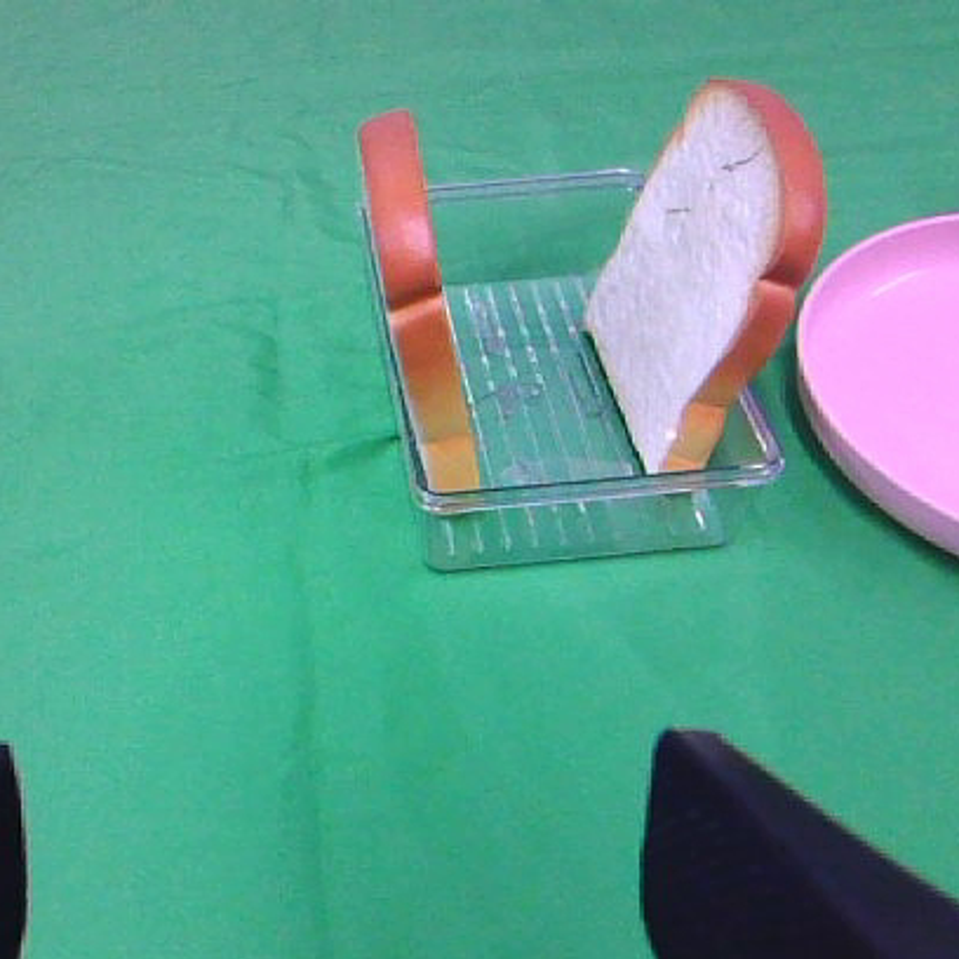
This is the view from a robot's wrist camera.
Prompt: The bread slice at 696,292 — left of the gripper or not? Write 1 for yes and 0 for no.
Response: 0

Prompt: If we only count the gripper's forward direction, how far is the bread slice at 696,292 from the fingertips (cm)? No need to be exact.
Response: 33 centimetres

